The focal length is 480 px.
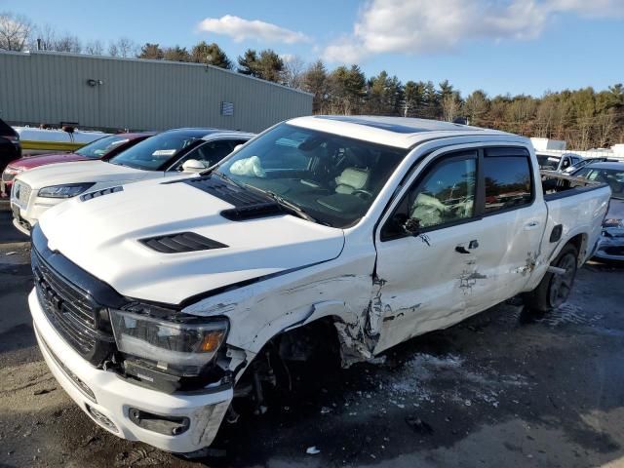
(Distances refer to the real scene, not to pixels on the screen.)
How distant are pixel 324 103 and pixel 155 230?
6423 centimetres

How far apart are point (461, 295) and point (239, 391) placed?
6.37ft

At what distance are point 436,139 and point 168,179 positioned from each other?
2068mm

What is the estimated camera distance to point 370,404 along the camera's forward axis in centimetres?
335

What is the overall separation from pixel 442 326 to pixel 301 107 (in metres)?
30.4

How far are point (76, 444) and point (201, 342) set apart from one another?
3.96 ft

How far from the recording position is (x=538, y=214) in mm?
4406

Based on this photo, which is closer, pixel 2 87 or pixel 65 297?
pixel 65 297

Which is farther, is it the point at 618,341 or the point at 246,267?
the point at 618,341

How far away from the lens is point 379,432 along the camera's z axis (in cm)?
305

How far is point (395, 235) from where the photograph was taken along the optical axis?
9.85ft

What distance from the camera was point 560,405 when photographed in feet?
11.9

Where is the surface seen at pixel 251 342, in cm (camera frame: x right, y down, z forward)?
(-29, 52, 231)

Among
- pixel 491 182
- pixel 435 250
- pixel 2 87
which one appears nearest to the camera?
pixel 435 250

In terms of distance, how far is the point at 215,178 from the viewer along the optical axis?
12.3 feet

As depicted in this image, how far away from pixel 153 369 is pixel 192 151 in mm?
4763

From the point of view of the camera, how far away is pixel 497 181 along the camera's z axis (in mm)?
4008

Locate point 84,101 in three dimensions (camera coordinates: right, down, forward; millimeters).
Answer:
(-11127, -6457, 23438)

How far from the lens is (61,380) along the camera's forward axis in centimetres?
251

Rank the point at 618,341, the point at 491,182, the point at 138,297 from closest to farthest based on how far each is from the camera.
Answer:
1. the point at 138,297
2. the point at 491,182
3. the point at 618,341

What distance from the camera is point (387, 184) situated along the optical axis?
3096 mm

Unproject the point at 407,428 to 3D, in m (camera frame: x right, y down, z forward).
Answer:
(0.62, 1.27, 3.13)

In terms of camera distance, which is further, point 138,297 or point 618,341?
point 618,341
